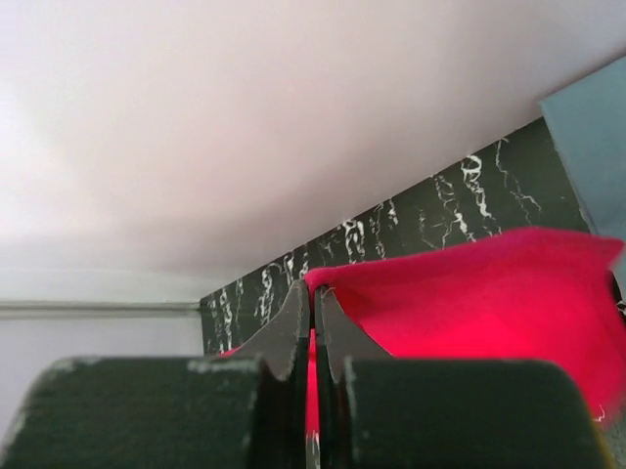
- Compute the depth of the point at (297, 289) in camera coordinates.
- 0.132 m.
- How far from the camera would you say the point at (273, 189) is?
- 0.502 m.
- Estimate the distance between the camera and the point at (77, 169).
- 0.382 m.
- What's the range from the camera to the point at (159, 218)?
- 0.517 m.
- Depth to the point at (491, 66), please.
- 0.361 m.
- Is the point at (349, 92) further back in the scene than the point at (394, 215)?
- No.
